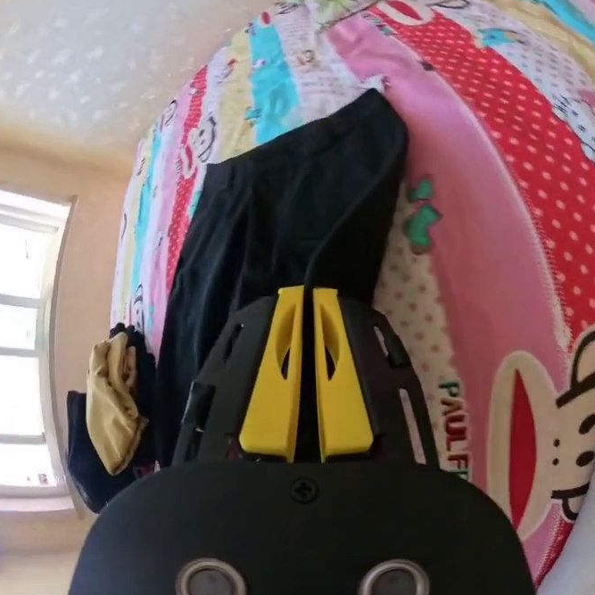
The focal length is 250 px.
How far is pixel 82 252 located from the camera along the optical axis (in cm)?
106.9

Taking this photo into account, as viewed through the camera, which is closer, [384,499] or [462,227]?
[384,499]

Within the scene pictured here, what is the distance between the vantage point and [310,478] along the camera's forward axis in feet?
0.152

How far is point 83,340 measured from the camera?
107.6 cm

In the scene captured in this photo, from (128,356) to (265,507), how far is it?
643mm

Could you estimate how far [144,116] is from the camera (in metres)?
0.889

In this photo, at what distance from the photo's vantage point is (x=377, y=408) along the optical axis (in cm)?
6.7

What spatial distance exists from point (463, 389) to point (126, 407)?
597mm

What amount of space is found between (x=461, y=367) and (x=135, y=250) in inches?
37.22

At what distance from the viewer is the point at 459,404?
165 mm

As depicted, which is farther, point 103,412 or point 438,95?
point 103,412

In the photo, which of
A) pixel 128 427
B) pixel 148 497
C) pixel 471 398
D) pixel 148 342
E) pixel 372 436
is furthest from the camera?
pixel 148 342

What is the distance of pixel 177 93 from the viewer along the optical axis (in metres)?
0.805

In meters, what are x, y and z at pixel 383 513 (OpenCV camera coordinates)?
(0.018, 0.045, 0.039)

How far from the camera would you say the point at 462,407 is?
0.534 ft

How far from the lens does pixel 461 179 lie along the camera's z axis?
0.592 feet

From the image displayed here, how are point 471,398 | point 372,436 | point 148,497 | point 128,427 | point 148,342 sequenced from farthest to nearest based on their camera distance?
point 148,342, point 128,427, point 471,398, point 372,436, point 148,497

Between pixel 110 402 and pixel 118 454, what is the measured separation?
0.129m

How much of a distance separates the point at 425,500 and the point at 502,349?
170mm

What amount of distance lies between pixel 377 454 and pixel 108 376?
64.0 centimetres

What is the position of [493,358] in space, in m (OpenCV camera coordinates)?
(0.151, 0.046, 0.154)

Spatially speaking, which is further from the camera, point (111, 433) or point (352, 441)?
point (111, 433)

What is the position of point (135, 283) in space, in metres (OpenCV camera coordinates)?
(-0.527, -0.048, 0.714)
